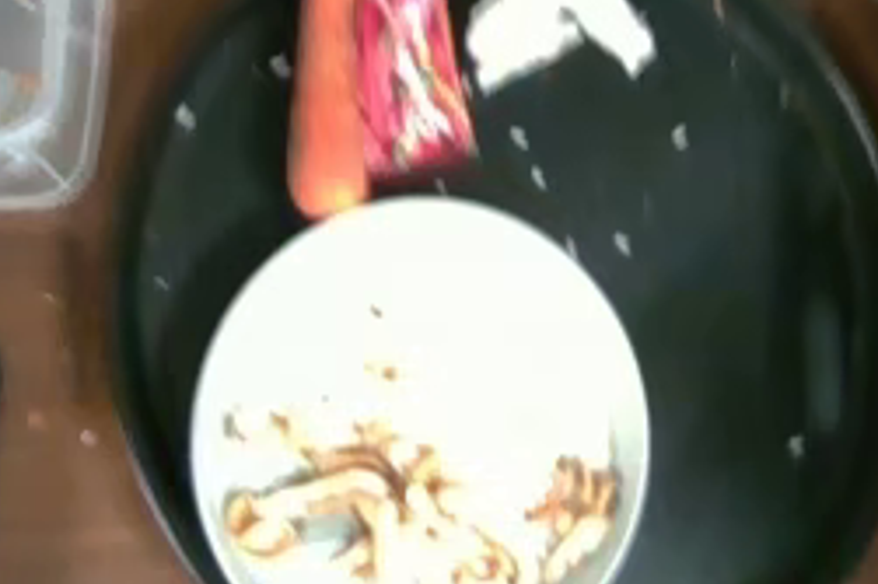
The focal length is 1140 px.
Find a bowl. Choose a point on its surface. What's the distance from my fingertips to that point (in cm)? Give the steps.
Where the fingertips would meet: pixel (385, 541), depth ≈ 9.5 cm
Bowl: pixel (428, 288), depth ≈ 46.5 cm
Forward = object depth - fingertip depth = 46.5 - 9.5 = 37.0 cm
Right of the fingertips ≈ 1.4 cm
Down from the fingertips ≈ 2.7 cm
Distance = √(forward² + right² + down²) = √(37.0² + 1.4² + 2.7²) = 37.1 cm
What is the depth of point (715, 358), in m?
0.506
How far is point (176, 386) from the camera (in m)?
0.440
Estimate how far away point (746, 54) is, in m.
0.541
